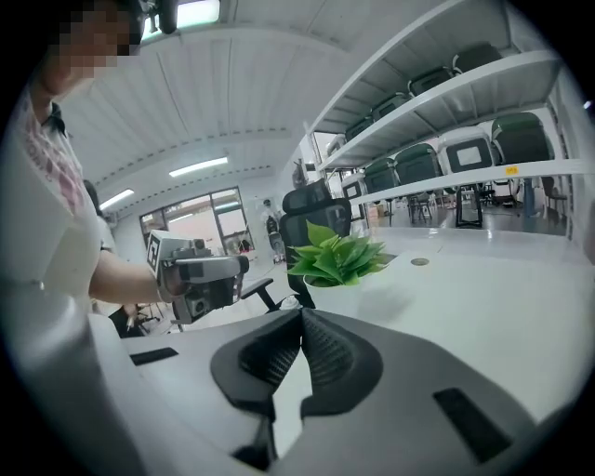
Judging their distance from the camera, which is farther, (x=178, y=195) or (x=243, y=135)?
(x=178, y=195)

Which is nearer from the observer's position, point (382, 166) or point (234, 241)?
point (382, 166)

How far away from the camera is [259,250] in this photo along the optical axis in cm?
410.5

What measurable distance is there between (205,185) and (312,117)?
3.516 metres

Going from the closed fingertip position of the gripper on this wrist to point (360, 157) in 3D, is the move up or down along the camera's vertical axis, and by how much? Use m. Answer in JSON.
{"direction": "up", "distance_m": 0.873}

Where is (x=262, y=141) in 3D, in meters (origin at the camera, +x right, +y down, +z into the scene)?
(-0.794, -2.080, 2.561)

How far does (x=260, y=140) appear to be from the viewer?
2503 millimetres

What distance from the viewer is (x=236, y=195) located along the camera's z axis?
4066 millimetres

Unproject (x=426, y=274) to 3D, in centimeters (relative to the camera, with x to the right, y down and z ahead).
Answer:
(33.7, 9.3, 29.6)

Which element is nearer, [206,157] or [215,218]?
[206,157]

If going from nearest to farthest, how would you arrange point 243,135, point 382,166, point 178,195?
point 382,166, point 243,135, point 178,195

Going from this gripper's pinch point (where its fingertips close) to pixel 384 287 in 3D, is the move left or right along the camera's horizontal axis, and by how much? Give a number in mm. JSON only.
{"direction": "right", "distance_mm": 221}

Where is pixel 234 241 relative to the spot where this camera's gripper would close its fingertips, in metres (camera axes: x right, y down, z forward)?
(-1.989, -0.020, 3.946)

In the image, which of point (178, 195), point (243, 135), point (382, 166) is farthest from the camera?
point (178, 195)

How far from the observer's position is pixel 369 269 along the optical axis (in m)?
0.210

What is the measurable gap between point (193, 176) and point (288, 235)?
390.0cm

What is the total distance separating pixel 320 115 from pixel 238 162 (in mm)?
2948

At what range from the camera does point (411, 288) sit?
0.273m

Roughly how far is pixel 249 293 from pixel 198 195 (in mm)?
4377

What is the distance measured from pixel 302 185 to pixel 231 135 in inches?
78.21

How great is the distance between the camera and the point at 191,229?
145.25 inches

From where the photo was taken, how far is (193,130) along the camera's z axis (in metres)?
1.647

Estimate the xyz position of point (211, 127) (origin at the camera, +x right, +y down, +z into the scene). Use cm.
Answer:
(-151.5, -192.1, 177.8)

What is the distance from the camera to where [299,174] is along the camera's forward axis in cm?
160.3

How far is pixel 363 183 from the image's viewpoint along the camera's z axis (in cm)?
112.2

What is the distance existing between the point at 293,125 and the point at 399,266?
320.5 centimetres

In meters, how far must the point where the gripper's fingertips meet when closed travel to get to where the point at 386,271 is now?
0.389
